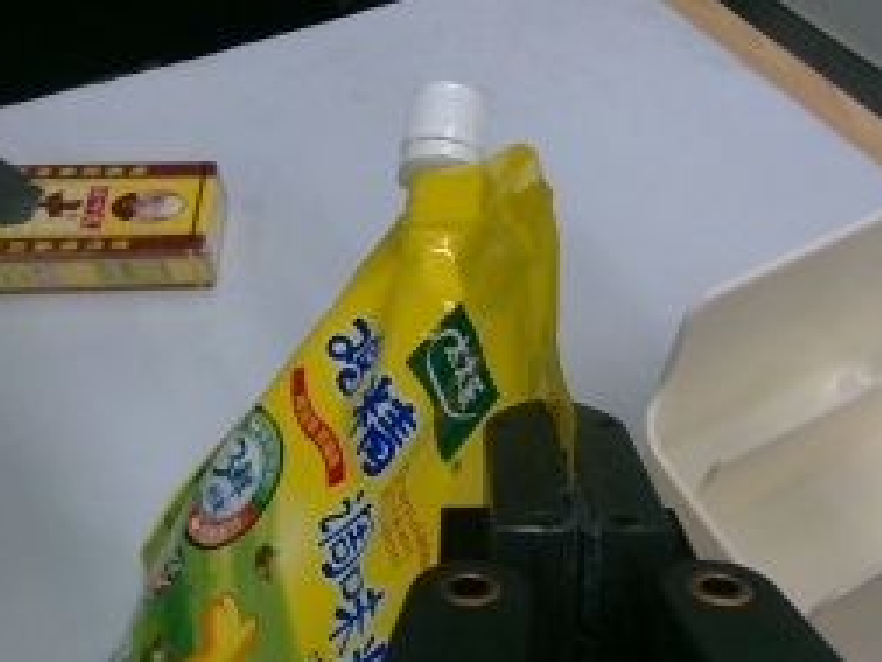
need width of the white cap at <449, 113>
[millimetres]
18 mm
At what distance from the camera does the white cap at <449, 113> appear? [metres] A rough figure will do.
0.17 m
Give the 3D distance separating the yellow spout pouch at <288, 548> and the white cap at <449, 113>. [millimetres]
108 mm
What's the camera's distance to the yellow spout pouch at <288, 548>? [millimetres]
183 mm
